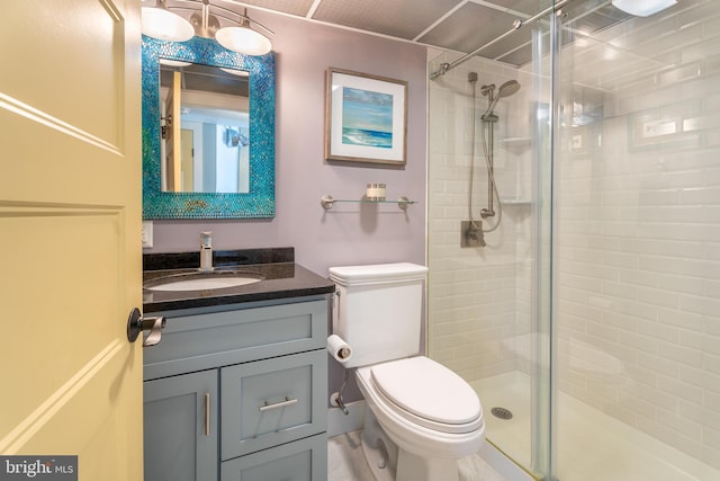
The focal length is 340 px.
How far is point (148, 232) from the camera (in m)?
1.381
